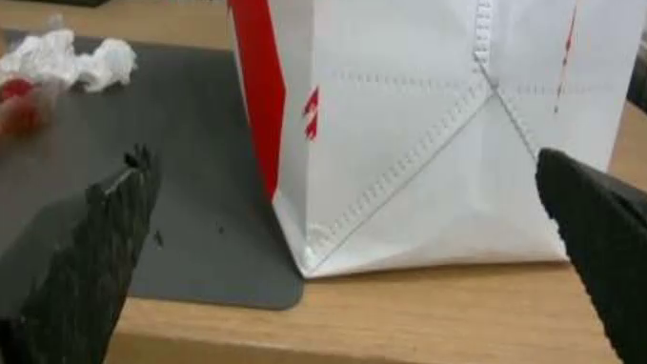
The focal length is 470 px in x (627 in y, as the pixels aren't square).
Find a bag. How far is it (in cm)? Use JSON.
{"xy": [450, 41], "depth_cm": 25.5}
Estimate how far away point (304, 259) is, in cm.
28.5
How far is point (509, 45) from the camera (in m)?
0.260
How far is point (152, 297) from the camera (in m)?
0.279
